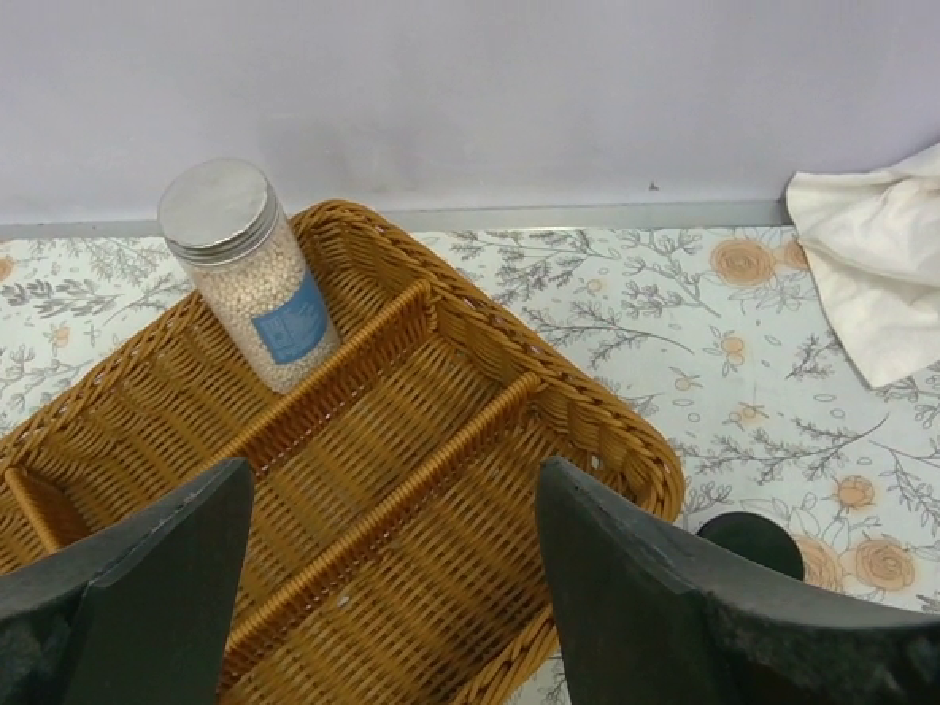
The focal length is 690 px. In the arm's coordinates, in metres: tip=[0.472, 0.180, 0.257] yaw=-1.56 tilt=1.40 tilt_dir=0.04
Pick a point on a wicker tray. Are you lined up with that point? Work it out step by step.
Wicker tray: pixel (394, 631)
Going straight down, the gripper lands at: (476, 652)
Offset right in the picture ≈ -0.044 m
Offset up in the picture ≈ 0.012 m
Picture right, in the arm's axes = (cos(yaw), sin(yaw)) = (cos(-1.56), sin(-1.56)) = (0.011, -1.000)
Picture up, in the arm's axes = (-sin(yaw), cos(yaw)) = (1.000, 0.011)
Move = offset right × picture right + offset up × picture up = -0.044 × (0.011, -1.000) + 0.012 × (1.000, 0.011) = (0.012, 0.044) m
New position = tip + move = (0.472, 0.180) + (0.012, 0.044) = (0.484, 0.224) m
Distance to move = √(0.012² + 0.044²) = 0.046 m
Lined up (within 0.02 m)? 0.046 ≥ 0.02, so no
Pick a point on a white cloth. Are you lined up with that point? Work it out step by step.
White cloth: pixel (932, 231)
Going straight down, the gripper lands at: (476, 652)
Offset right in the picture ≈ 0.295 m
Offset up in the picture ≈ 0.231 m
Picture right, in the arm's axes = (cos(yaw), sin(yaw)) = (cos(-1.56), sin(-1.56)) = (0.011, -1.000)
Picture up, in the arm's axes = (-sin(yaw), cos(yaw)) = (1.000, 0.011)
Move = offset right × picture right + offset up × picture up = 0.295 × (0.011, -1.000) + 0.231 × (1.000, 0.011) = (0.234, -0.292) m
New position = tip + move = (0.472, 0.180) + (0.234, -0.292) = (0.706, -0.112) m
Distance to move = √(0.234² + (-0.292)²) = 0.374 m
Lined up (within 0.02 m)? 0.374 ≥ 0.02, so no
